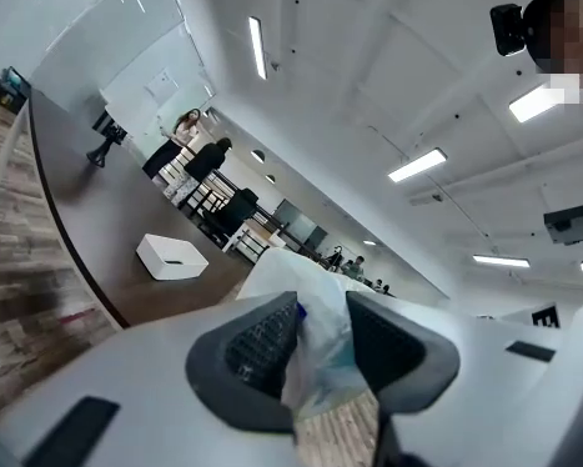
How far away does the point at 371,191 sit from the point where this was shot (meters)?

About 4.053 meters from the camera.

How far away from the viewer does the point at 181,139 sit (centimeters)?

Its depth is about 260.2 centimeters.

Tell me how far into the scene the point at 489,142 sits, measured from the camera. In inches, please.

That's 60.5 inches.

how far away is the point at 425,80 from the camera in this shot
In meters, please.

Its depth is about 1.583 meters.

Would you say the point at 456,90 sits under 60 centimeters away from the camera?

no

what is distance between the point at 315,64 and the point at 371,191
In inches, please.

About 118.1 inches, straight-line.

